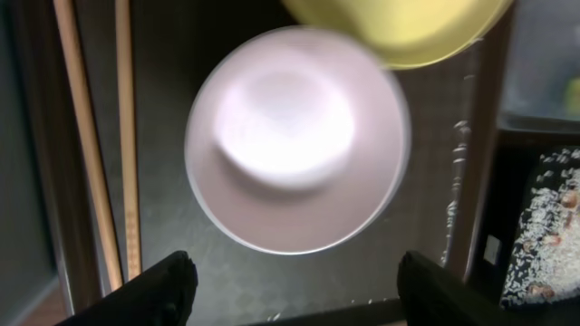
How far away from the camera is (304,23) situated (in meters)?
0.181

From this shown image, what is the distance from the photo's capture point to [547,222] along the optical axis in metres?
0.283

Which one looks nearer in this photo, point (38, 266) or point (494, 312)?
point (494, 312)

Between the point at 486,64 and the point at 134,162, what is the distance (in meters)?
0.259

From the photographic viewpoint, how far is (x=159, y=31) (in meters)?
0.164

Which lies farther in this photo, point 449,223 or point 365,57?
point 449,223

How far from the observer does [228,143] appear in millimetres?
186

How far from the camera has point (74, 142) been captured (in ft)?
0.528

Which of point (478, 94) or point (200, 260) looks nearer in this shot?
point (200, 260)

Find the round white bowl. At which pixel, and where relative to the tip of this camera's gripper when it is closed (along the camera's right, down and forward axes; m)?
[294,136], offset (0.003, -0.052, 0.099)

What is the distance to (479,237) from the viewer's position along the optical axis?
0.247m

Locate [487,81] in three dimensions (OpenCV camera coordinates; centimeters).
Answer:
(15.1, -6.4, 22.7)

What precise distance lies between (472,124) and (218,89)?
0.197 m

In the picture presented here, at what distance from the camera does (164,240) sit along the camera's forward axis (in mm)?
191

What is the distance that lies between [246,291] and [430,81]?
20.5cm

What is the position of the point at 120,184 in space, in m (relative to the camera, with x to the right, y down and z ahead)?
(-0.104, 0.012, 0.176)

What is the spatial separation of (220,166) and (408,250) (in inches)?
6.73

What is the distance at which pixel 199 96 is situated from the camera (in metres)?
0.170
